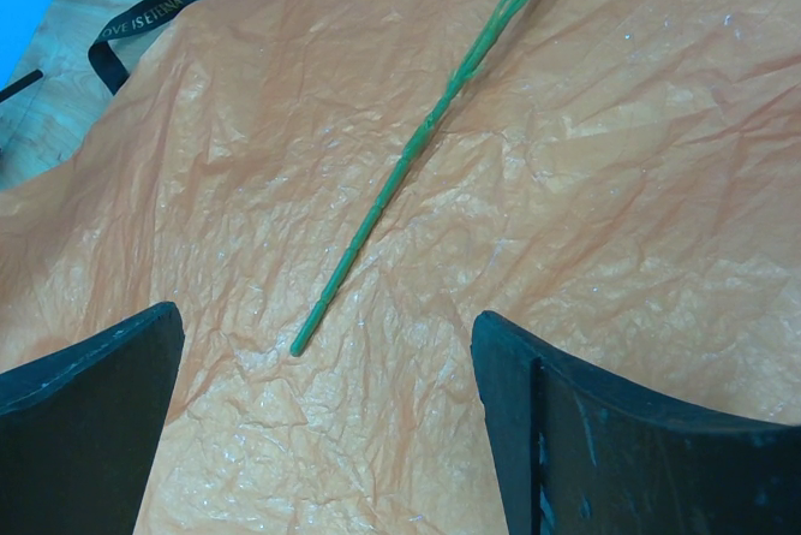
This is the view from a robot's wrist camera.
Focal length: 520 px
(1) Would the black strap at pixel (161, 6) have to move leftward in the picture to reach its centre?
Solution: no
(2) Which way, left or right, should the robot turn its wrist to bring the paper at pixel (625, 208) to the middle of the picture?
Solution: right
